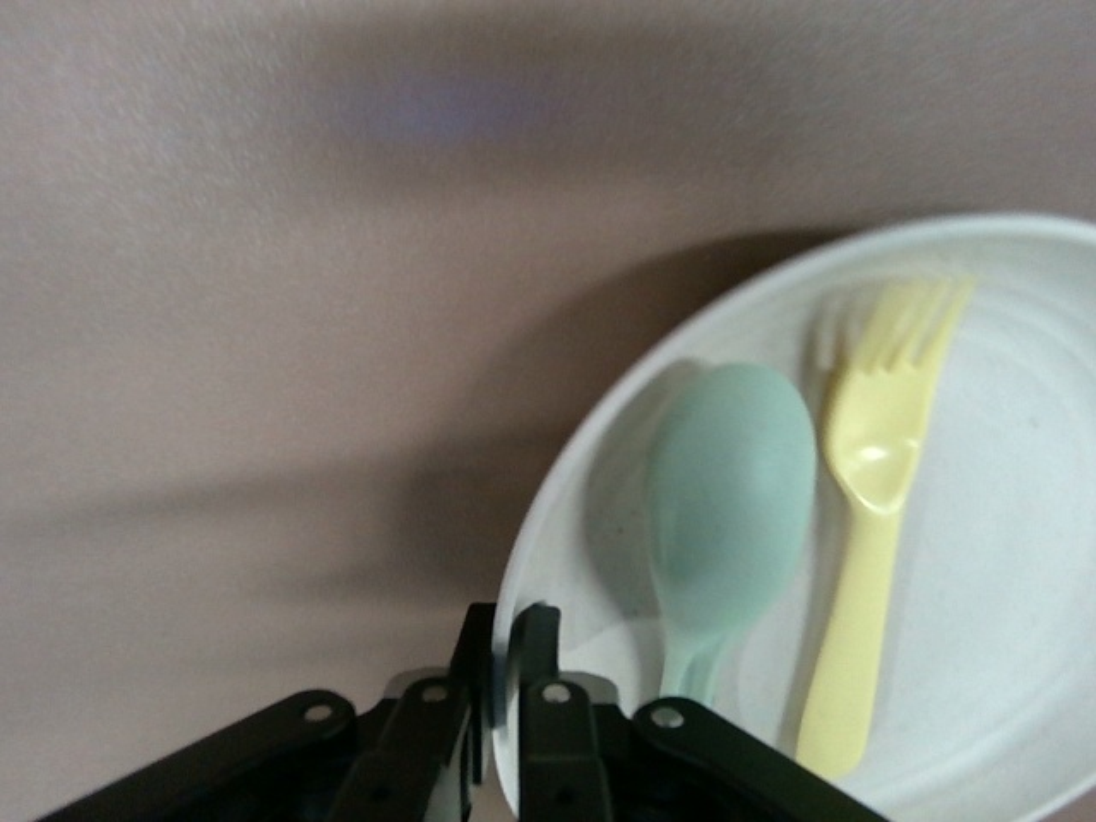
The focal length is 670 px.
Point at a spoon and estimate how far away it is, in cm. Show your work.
Location: (726, 514)
Endpoints: (648, 528), (807, 536)
Size in pixels = sqrt((807 - 648)^2 + (536 - 528)^2) = 159 px
True size: about 3.6 cm
Depth = focal length * true size / size in pixels = 670 * 3.6 / 159 = 15.2 cm
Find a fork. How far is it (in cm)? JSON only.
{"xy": [865, 533], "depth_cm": 16.5}
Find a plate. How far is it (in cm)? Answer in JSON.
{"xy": [958, 565], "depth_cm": 18.0}
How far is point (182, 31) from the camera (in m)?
0.12
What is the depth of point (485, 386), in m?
0.15
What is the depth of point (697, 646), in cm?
16.6
